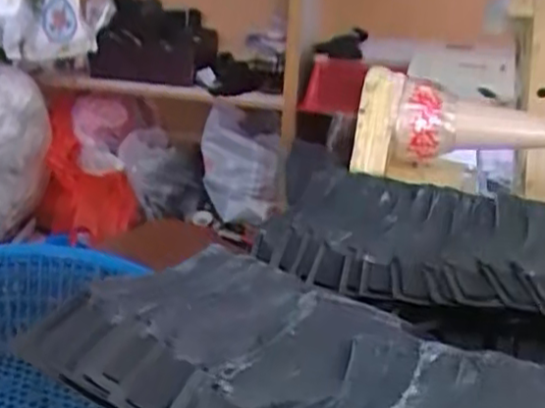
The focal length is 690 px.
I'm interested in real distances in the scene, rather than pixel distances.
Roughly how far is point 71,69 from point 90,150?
26.6 centimetres

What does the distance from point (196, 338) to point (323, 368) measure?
7.1cm

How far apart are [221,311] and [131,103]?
1.82 metres

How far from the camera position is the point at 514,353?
1.285 ft

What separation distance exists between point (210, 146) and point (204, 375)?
1804mm

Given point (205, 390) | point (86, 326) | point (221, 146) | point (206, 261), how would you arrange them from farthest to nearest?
point (221, 146), point (206, 261), point (86, 326), point (205, 390)

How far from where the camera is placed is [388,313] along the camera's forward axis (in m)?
0.42

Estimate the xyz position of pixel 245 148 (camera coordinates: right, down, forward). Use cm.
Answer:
(-8.1, -16.8, 209.3)

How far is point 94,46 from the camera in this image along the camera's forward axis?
2008 millimetres

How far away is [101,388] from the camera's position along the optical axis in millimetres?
341

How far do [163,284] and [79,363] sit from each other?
8.7cm

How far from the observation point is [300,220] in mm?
526

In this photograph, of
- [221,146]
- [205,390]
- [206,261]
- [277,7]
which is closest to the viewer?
[205,390]

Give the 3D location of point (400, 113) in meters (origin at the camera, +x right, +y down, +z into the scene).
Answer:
(0.116, -0.083, 0.634)

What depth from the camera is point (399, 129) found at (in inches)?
25.06

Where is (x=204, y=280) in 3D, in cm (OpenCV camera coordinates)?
(-4.3, 4.9, 43.7)

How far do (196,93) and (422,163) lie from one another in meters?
1.51

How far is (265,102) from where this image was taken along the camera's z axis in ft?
7.63

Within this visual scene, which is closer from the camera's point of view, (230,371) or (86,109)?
(230,371)

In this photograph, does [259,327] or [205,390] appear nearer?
[205,390]

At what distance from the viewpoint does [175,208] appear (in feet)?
6.49

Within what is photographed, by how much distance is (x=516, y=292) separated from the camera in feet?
1.42

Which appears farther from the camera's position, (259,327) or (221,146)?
(221,146)
